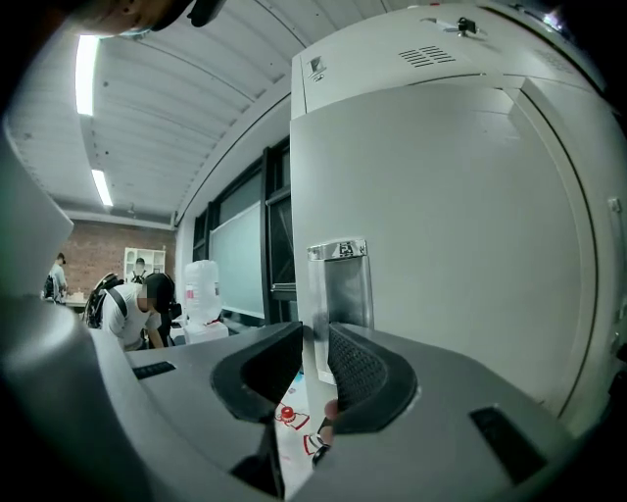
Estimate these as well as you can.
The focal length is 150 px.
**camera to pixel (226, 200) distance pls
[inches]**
Somewhere near 85.1 in.

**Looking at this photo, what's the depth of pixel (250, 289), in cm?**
That's 149.9 cm.

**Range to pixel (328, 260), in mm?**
Looks like 106 mm.

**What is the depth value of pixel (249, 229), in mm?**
Somewhere near 1584 mm.

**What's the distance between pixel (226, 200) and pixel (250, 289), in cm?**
I'd say 159.1 cm.

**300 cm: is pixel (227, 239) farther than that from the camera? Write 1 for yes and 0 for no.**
0

